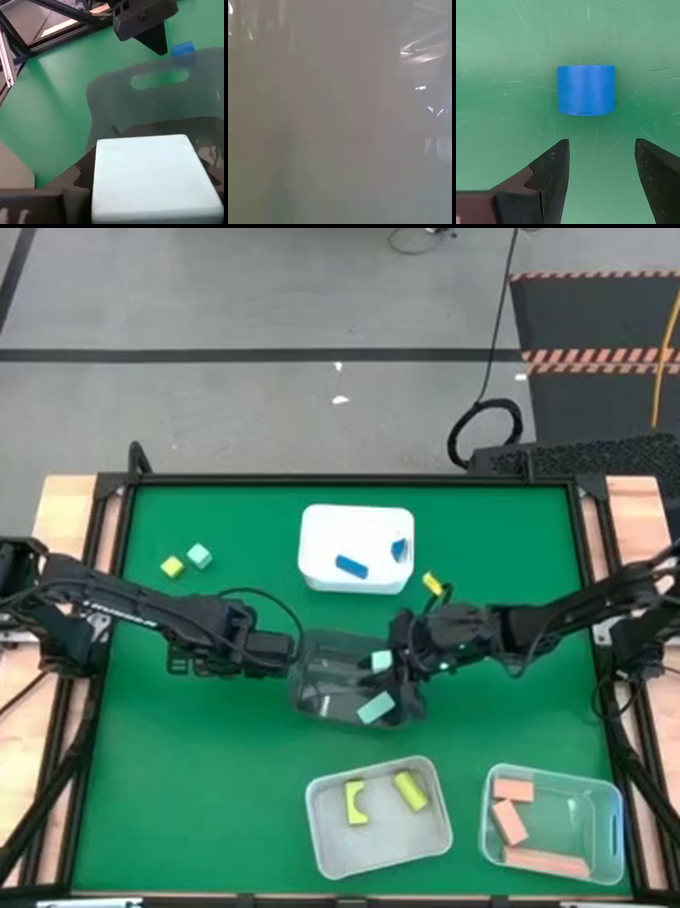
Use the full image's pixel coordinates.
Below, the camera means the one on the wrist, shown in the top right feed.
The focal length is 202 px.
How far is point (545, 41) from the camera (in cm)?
12.7
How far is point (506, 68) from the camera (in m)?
0.130
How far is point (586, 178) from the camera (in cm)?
14.8
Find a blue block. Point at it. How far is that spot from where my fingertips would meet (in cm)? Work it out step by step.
Where the fingertips would meet: pixel (600, 149), depth ≈ 11.0 cm
Blue block: pixel (585, 90), depth ≈ 11.0 cm
Ahead = object depth - fingertip depth = 11.0 - 11.0 = 0.0 cm
Right of the fingertips ≈ -0.8 cm
Down from the fingertips ≈ -3.2 cm
Total distance = sqrt(ahead^2 + right^2 + down^2) = sqrt(0.0^2 + (-0.8)^2 + (-3.2)^2) = 3.3 cm
